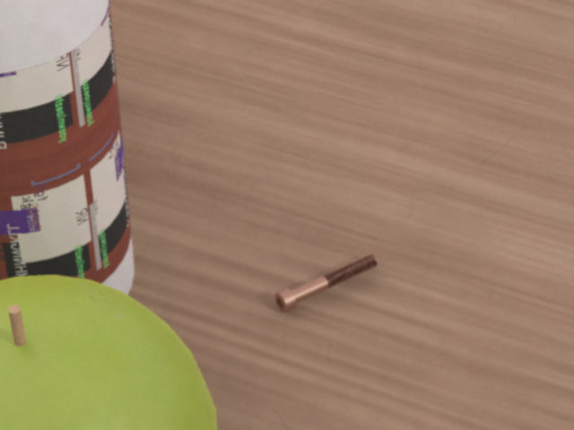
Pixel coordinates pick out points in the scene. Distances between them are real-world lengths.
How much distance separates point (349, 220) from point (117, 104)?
9.3 centimetres

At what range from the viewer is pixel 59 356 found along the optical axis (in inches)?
11.75

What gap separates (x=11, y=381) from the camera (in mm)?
294

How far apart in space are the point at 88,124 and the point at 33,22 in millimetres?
38

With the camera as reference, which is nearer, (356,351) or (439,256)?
(356,351)

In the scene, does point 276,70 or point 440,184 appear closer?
point 440,184

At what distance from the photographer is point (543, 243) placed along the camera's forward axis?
0.429 meters

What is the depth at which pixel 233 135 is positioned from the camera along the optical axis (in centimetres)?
46.3

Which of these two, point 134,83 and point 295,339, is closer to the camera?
point 295,339

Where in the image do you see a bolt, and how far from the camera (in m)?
(323, 283), 0.410 m

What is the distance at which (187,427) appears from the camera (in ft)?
1.010

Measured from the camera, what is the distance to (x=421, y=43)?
1.639ft

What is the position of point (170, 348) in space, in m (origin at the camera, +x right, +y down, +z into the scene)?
(-0.025, 0.029, 0.316)

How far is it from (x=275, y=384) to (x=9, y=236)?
0.267 feet

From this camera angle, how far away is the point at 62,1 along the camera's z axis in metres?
0.329

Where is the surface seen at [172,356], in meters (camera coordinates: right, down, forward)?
(-0.025, 0.031, 0.314)

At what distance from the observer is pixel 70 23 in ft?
1.098

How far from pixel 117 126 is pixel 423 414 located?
110mm
